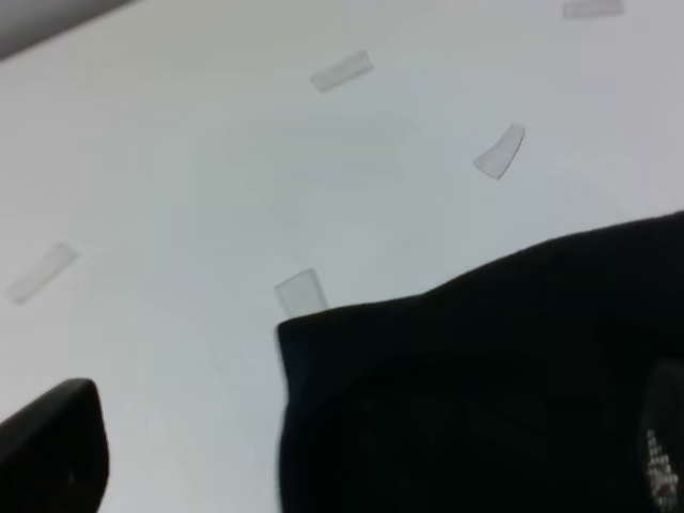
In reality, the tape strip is 1.7cm wide.
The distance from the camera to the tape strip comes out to 25.7cm.
